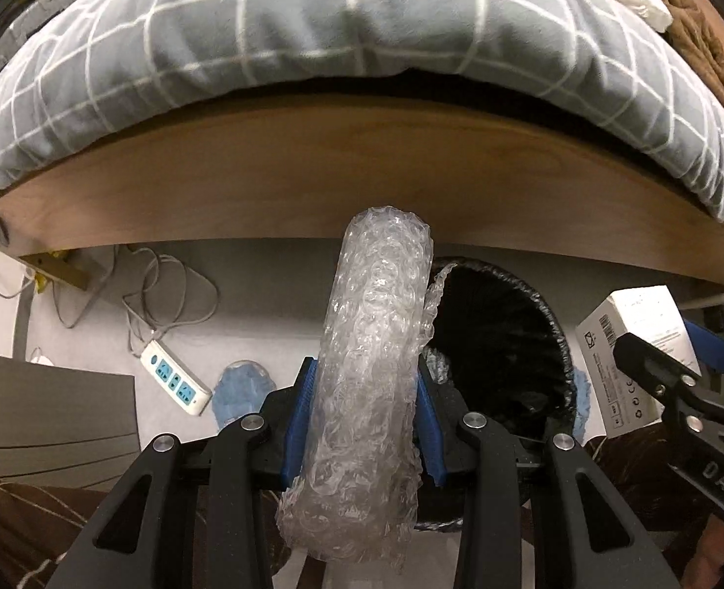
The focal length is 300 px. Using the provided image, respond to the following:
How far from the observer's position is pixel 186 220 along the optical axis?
0.26 meters

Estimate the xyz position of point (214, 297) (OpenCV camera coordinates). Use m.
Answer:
(-0.288, 0.007, 0.541)

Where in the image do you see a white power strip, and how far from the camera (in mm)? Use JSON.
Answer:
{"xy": [176, 382], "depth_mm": 471}

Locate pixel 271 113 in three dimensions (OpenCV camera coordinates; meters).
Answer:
(-0.051, -0.102, 0.143)

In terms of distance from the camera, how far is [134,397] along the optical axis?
477 mm

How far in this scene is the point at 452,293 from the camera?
13.52 inches

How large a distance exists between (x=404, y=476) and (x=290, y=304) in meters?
0.48

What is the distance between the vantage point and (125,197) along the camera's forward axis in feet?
0.66

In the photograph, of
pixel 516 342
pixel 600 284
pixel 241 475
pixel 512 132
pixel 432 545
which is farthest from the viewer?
pixel 600 284

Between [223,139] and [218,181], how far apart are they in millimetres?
49

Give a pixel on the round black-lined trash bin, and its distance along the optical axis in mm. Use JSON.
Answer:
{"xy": [507, 346], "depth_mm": 354}

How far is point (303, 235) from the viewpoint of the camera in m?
0.29

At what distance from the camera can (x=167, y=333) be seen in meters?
0.52

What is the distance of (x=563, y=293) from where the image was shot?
0.56 m

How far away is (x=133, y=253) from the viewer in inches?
22.08

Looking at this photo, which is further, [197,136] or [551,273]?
[551,273]

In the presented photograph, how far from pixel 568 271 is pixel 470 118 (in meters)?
0.59

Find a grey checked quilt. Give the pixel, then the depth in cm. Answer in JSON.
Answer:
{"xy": [316, 36], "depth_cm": 8.6}

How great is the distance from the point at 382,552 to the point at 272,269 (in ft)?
1.76

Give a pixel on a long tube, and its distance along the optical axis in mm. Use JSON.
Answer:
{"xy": [375, 380], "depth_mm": 93}
